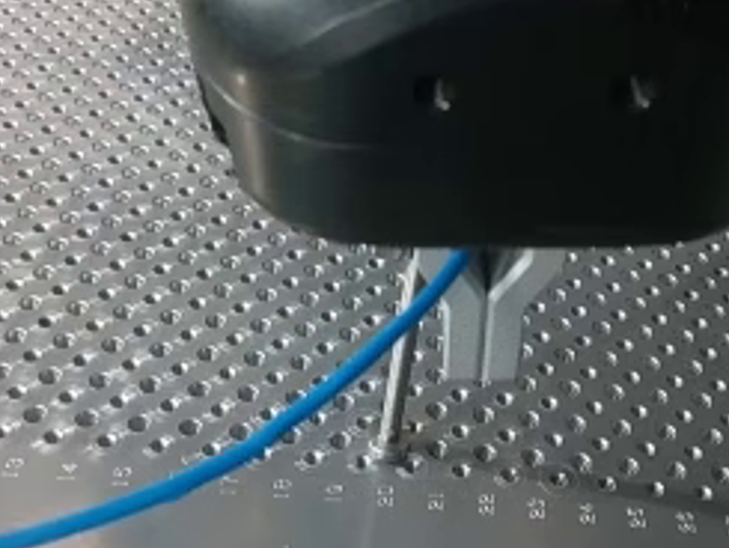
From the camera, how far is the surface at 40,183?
470mm
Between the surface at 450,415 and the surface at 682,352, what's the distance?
123mm
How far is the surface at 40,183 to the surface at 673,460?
333mm
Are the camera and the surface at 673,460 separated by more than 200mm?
Yes
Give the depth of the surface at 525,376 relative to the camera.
399mm
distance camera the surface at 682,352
419mm
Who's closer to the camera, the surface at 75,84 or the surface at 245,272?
The surface at 245,272
